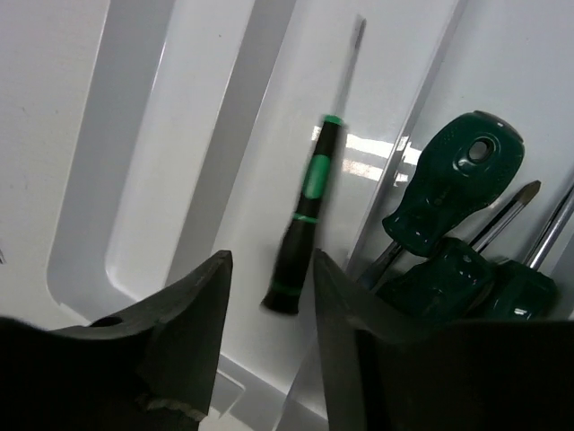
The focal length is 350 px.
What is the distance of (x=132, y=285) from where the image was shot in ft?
0.77

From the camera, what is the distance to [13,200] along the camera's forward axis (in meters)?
0.28

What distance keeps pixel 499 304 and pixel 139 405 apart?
0.433 feet

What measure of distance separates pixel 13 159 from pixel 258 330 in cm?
24.3

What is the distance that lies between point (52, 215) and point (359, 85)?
0.24 meters

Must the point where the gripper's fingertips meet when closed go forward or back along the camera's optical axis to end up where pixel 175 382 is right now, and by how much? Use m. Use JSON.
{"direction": "back", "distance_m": 0.078}

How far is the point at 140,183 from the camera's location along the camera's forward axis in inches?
8.93

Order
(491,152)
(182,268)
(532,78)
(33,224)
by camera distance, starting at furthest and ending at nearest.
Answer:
1. (33,224)
2. (182,268)
3. (532,78)
4. (491,152)

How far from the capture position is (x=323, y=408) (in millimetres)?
189

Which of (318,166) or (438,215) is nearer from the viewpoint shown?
(438,215)

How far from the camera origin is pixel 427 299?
0.459 ft

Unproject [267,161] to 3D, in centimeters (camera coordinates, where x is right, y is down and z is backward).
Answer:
(-1.1, -3.2, -19.1)

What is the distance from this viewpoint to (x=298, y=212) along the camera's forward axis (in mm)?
172

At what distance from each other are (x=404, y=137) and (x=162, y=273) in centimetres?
16.5

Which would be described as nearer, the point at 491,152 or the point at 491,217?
the point at 491,152

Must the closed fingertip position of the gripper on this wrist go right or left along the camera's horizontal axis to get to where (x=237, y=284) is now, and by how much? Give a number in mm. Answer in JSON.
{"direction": "left", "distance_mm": 23}

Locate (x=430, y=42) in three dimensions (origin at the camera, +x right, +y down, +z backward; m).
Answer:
(0.065, -0.081, -0.158)

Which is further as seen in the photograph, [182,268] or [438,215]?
[182,268]

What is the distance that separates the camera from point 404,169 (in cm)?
16.7

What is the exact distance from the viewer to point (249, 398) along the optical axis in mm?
188

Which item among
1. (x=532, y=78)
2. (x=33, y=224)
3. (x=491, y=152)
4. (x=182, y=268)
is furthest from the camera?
(x=33, y=224)

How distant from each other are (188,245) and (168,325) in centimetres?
11.9

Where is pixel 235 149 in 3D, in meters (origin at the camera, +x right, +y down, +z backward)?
(-0.028, -0.038, -0.188)

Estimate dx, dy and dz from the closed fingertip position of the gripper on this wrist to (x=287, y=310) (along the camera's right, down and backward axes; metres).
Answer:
(0.006, 0.026, -0.018)

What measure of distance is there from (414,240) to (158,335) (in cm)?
11.0

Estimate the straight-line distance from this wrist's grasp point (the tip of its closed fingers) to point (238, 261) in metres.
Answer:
0.06

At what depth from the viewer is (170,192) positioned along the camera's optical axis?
218mm
